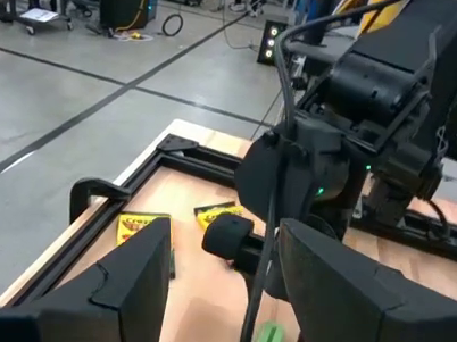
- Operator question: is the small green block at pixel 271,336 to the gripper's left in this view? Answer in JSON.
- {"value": false}
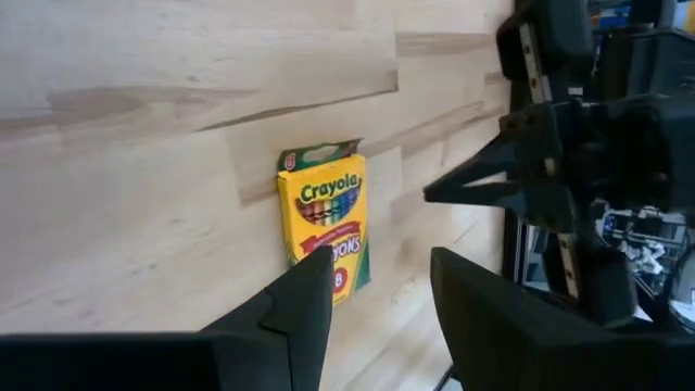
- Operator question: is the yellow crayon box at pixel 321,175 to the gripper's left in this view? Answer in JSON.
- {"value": true}
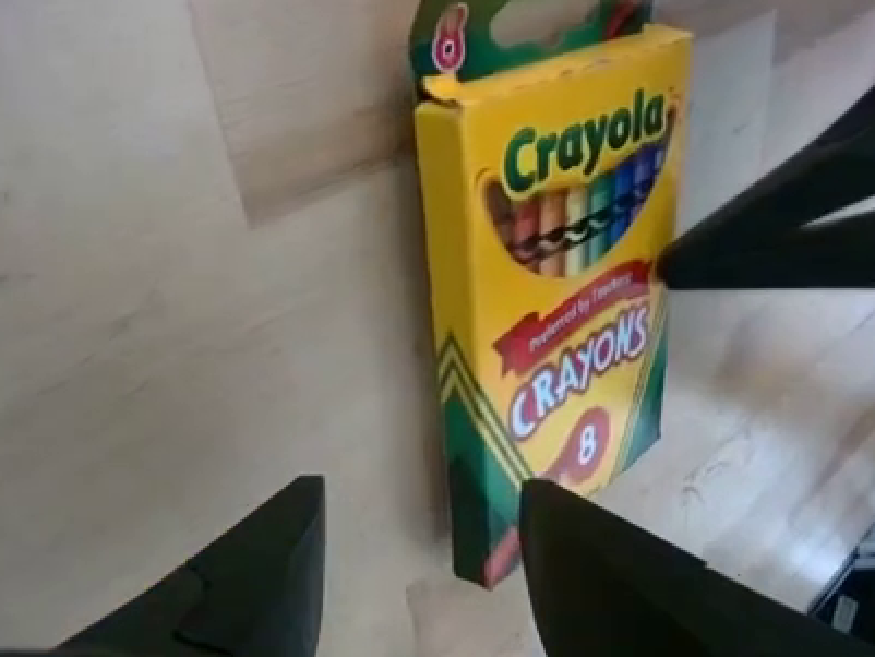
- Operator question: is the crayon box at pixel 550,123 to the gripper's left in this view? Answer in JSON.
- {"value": false}
